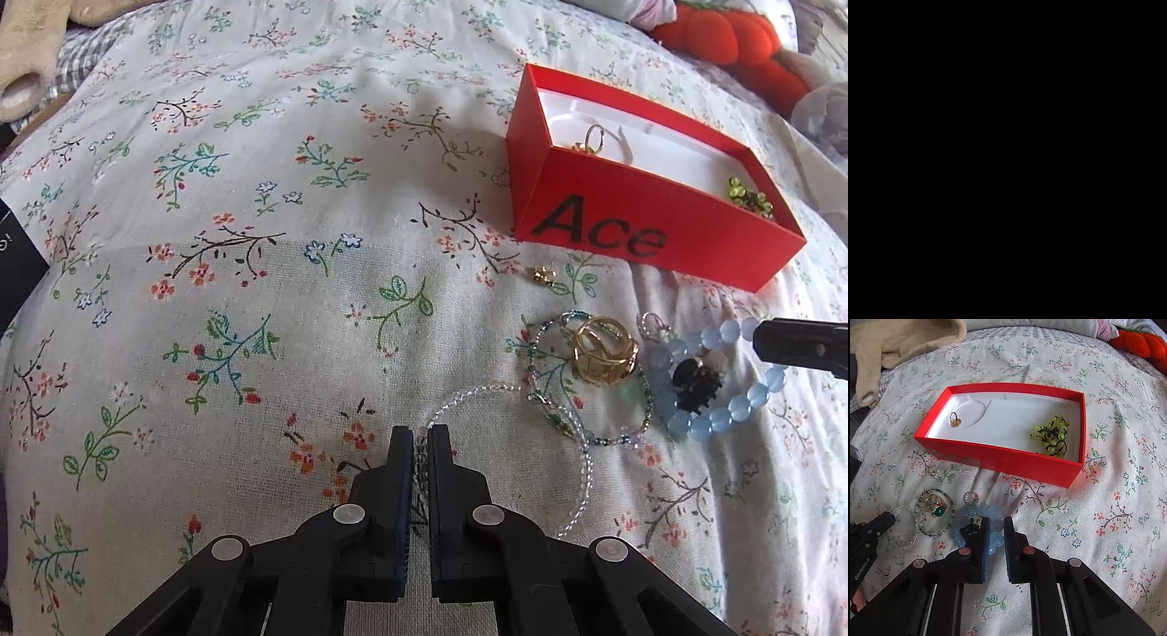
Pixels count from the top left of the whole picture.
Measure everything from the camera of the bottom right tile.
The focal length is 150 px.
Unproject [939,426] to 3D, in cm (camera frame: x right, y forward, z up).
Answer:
(-8.9, 17.2, 6.8)

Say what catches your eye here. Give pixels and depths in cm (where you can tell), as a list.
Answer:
- beige plush blanket (899, 340)
- red box (1001, 460): 13.9 cm
- gold ring (955, 420)
- clear bead bracelet (904, 545)
- small clear bead ring (971, 498)
- green beaded bracelet (933, 533)

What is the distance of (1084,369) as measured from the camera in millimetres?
251

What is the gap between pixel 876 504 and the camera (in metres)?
0.174

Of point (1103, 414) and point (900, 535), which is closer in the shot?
point (900, 535)

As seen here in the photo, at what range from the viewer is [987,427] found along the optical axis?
15.9 centimetres

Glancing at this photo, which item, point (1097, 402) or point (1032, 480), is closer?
point (1032, 480)

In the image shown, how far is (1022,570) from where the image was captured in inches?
2.57

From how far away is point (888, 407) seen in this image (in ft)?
0.940

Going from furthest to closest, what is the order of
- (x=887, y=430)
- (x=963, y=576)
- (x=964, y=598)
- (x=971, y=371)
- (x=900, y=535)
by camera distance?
(x=971, y=371)
(x=887, y=430)
(x=900, y=535)
(x=964, y=598)
(x=963, y=576)

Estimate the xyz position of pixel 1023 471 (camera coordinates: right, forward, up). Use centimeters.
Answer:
(1.4, 14.8, 0.6)

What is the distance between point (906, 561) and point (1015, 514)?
0.154m

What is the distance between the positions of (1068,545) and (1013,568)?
0.292ft

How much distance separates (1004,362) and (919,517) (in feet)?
1.212

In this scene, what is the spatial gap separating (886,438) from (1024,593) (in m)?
0.354

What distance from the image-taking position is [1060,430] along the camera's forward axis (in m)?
0.128

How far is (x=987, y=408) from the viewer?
171mm

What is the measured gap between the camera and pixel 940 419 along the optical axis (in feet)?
0.568
